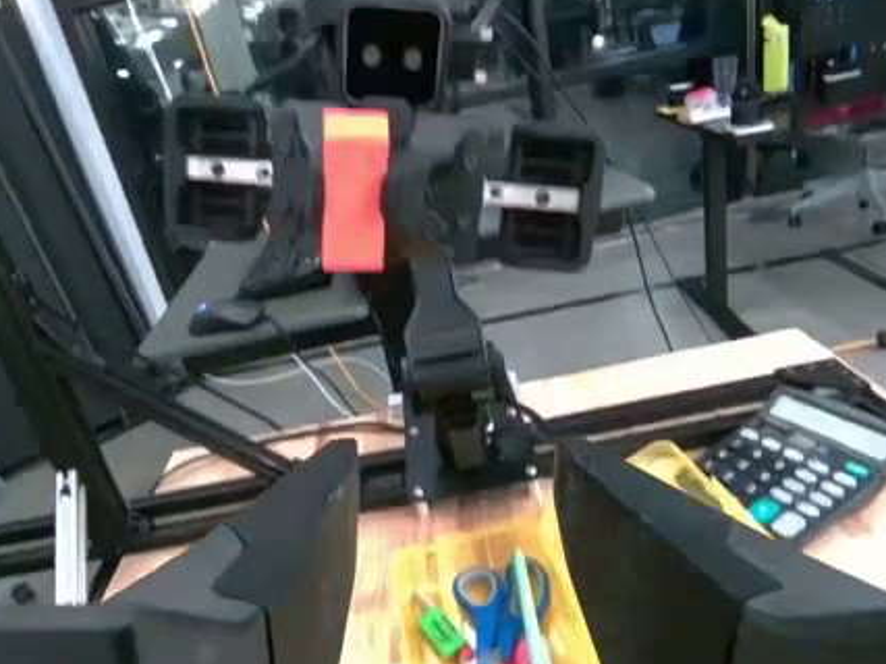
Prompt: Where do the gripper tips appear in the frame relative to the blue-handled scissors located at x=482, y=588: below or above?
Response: above

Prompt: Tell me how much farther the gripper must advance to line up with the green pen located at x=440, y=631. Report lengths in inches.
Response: 11.4

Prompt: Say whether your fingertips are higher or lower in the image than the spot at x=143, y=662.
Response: higher

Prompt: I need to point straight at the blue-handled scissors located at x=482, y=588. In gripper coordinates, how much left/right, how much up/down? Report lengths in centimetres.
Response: right by 5.2, down by 30.2

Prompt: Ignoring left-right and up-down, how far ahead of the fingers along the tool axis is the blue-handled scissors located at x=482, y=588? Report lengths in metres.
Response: 0.326

